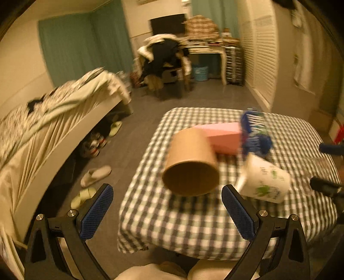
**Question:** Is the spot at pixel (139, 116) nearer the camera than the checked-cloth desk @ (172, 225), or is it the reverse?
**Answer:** the checked-cloth desk @ (172, 225)

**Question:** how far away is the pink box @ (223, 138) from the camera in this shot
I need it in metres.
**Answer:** approximately 0.232 m

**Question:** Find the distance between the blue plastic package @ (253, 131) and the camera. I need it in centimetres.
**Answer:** approximately 21.0 cm

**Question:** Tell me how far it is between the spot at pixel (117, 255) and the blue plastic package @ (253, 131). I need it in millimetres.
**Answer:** approximately 848 mm

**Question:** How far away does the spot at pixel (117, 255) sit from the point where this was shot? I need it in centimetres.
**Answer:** approximately 53.2 cm

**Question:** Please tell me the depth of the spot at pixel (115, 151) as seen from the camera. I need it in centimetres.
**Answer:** approximately 114.8 cm

